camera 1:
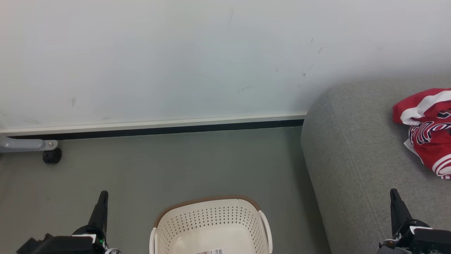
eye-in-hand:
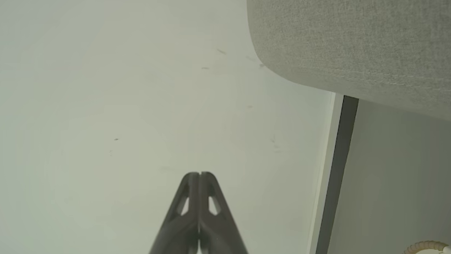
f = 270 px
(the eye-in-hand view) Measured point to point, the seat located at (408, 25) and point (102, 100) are 0.548 m apart.
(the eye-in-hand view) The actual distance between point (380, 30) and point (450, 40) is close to 0.048 m.
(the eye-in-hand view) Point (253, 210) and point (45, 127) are 0.542 m apart.
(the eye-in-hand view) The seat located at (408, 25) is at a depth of 0.164 m.
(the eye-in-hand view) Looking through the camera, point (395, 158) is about 0.578 m away.
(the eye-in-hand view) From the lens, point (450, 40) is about 0.142 m away.
